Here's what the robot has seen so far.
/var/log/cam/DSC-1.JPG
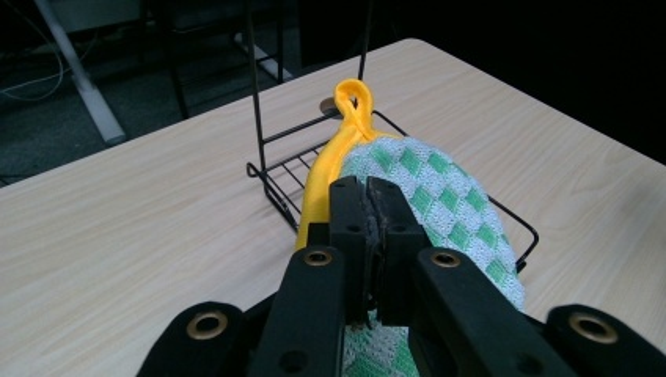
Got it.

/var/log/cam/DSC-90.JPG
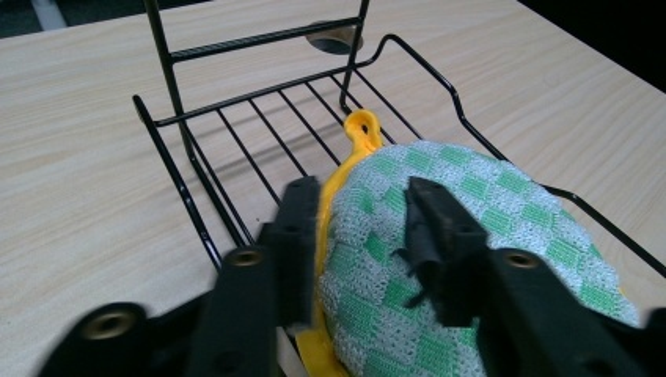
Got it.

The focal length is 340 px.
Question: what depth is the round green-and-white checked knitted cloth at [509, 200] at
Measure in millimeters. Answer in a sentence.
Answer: I'd say 114 millimeters.

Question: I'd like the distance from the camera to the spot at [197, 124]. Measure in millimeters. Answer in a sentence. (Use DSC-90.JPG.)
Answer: It's about 209 millimeters away.

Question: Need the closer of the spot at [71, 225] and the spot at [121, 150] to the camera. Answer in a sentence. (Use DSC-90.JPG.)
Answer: Pretty sure it's the spot at [71, 225].

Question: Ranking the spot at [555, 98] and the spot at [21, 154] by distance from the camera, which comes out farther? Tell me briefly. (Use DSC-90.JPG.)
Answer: The spot at [555, 98], I'd say.

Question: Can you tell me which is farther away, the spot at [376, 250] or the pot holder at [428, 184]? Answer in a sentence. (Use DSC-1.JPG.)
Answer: The pot holder at [428, 184] is farther.

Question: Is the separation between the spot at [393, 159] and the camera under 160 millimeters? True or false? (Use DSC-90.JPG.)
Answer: True

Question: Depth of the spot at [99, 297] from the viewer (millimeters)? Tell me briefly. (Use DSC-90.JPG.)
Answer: Around 146 millimeters.

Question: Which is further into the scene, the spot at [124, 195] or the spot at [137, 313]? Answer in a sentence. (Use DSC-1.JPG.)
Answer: The spot at [124, 195] is further away.

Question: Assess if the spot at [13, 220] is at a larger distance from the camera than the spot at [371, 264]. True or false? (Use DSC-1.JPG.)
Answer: True

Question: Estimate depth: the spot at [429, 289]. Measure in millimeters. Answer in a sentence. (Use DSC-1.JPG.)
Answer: I'd say 66 millimeters.

